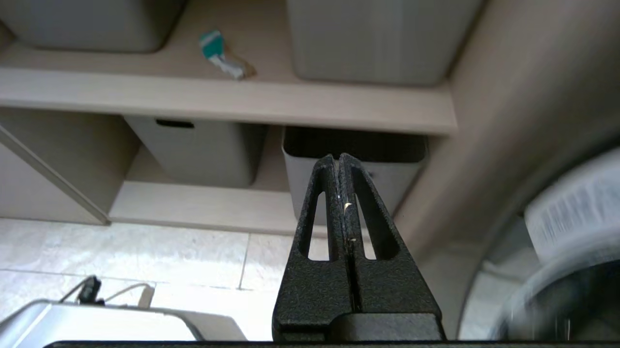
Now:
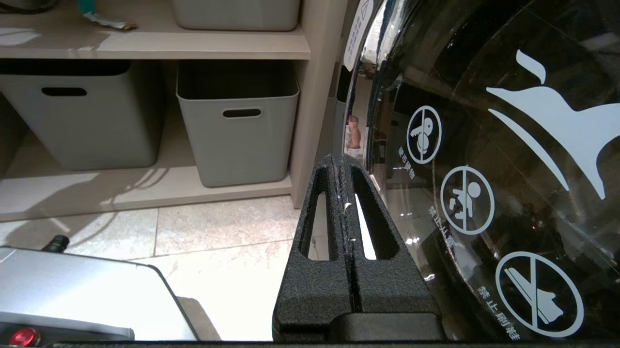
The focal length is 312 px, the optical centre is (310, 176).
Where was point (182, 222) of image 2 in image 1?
[270, 254]
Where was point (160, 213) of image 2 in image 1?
[251, 240]
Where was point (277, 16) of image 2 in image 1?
[420, 74]
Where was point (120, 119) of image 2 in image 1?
[224, 149]
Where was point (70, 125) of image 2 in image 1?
[179, 149]
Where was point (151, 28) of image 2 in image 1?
[266, 76]
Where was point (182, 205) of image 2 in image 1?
[272, 235]
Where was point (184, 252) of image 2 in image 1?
[268, 290]
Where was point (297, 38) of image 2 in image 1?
[439, 100]
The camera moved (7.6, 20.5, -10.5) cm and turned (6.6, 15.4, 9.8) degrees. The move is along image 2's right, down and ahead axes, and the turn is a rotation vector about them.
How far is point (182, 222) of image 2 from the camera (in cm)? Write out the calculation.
In image 1: (270, 254)
Lens distortion: small
Corrected for the turn = (270, 254) rotated by (-6.6, -15.4, -9.8) degrees = (196, 315)
Shift in y = 315 − 222 = 93 px
Pixels from centre = 315 − 176 = 139 px
Depth = (focal length × move down − pixels from centre × move ahead) / shift = (312 × 20.5 − 139 × (-10.5)) / 93 = (6396 − (-1459.5)) / 93 = 7855.5 / 93 = 84.5 cm
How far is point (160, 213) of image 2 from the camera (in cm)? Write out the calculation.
In image 1: (251, 240)
Lens distortion: small
Corrected for the turn = (251, 240) rotated by (-6.6, -15.4, -9.8) degrees = (171, 304)
Shift in y = 304 − 213 = 91 px
Pixels from centre = 304 − 176 = 128 px
Depth = (focal length × move down − pixels from centre × move ahead) / shift = (312 × 20.5 − 128 × (-10.5)) / 91 = (6396 − (-1344)) / 91 = 7740 / 91 = 85.1 cm
